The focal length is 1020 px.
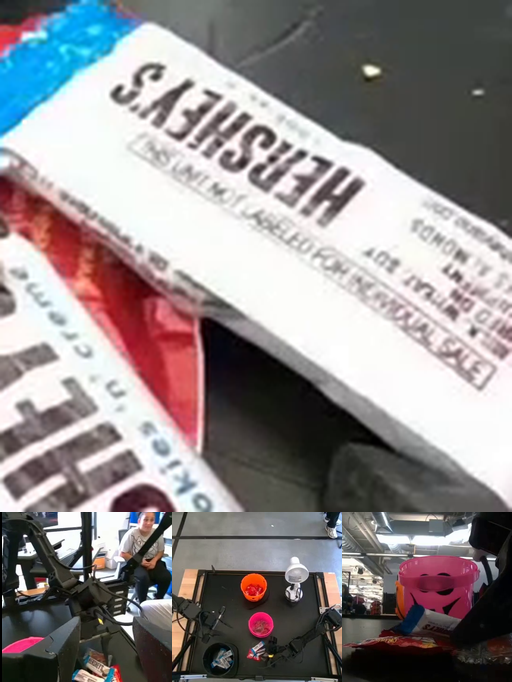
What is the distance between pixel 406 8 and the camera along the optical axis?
0.157m

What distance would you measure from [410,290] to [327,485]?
0.89 inches

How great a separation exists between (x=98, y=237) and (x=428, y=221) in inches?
1.45

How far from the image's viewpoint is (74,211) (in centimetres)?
12.3

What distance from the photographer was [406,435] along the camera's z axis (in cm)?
11.0

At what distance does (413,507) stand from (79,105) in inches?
2.51

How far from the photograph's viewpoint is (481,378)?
0.365 ft

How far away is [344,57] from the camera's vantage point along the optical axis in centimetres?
15.1

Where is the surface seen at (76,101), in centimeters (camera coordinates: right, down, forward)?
(-2.3, -1.9, 12.9)

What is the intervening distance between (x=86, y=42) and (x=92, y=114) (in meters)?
0.013

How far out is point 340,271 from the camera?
117 mm

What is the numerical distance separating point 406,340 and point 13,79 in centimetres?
5.9

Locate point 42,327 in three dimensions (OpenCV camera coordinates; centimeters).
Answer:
(-2.3, 0.8, 11.1)

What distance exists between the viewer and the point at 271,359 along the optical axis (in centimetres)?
12.5

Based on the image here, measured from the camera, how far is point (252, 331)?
0.116m

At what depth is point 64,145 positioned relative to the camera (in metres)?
0.125

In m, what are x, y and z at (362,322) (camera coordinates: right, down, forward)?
(0.011, 0.007, 0.114)

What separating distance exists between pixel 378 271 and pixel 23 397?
41 mm
